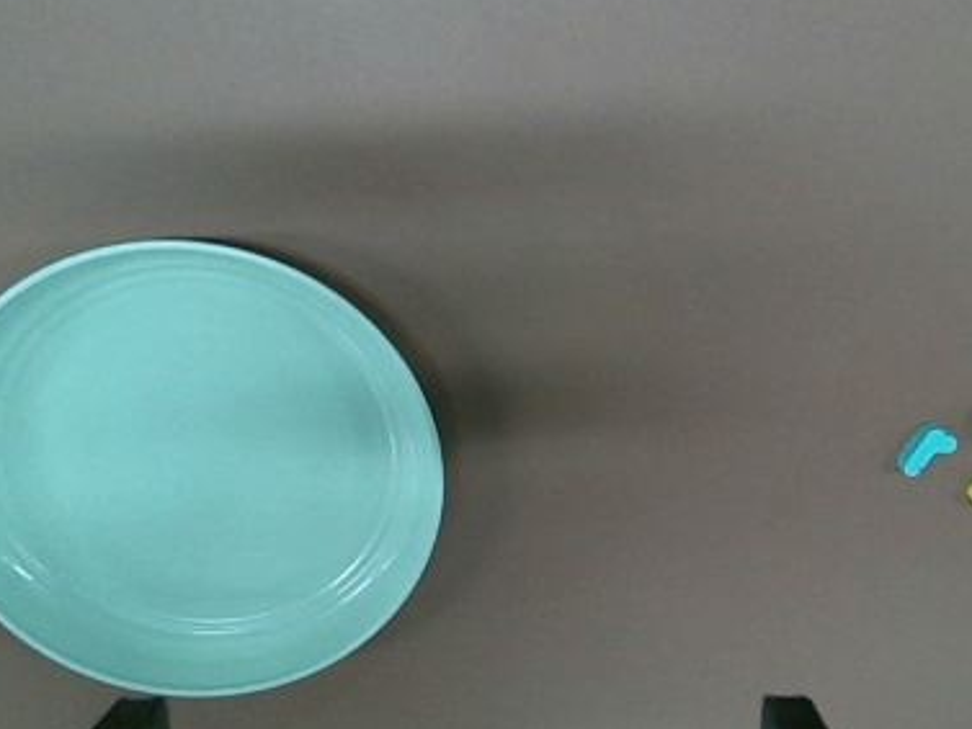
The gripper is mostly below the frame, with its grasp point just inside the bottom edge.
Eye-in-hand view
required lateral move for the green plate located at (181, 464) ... left
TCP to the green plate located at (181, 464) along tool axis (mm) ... 245
